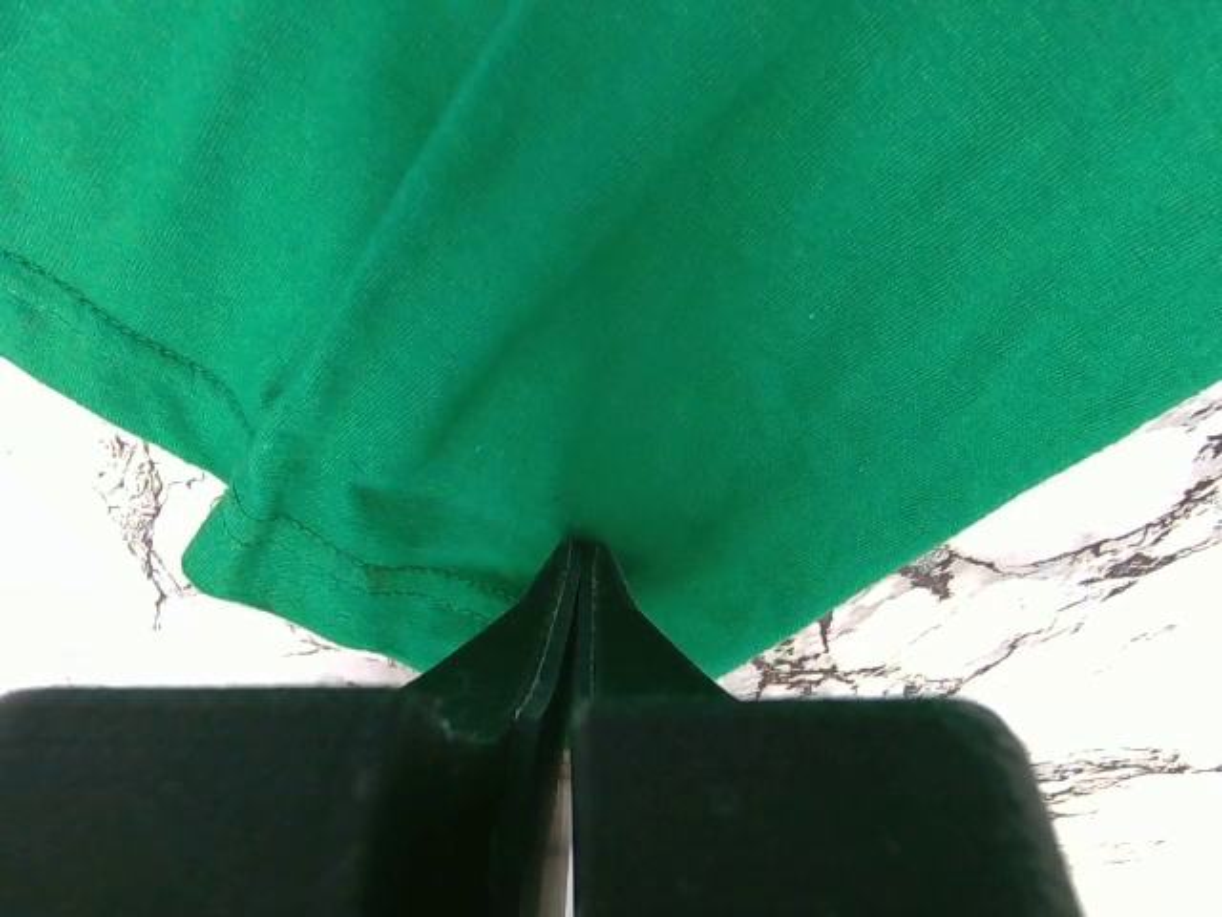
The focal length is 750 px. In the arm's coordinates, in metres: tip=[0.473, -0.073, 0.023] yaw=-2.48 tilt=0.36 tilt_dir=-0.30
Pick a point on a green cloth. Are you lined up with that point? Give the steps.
Green cloth: pixel (669, 287)
Going straight down, the gripper lands at: (584, 561)
Offset right in the picture ≈ 0.015 m
Offset up in the picture ≈ 0.059 m
Picture right, in the arm's axes = (cos(yaw), sin(yaw)) = (cos(-2.48), sin(-2.48)) = (-0.789, -0.614)
Picture up, in the arm's axes = (-sin(yaw), cos(yaw)) = (0.614, -0.789)
Move = offset right · picture right + offset up · picture up = 0.015 · (-0.789, -0.614) + 0.059 · (0.614, -0.789) = (0.024, -0.056) m
Target = tip + move = (0.473, -0.073) + (0.024, -0.056) = (0.497, -0.129) m
Length of the move = √(0.024² + (-0.056)²) = 0.061 m
Lined up (within 0.02 m)? 0.061 ≥ 0.02, so no
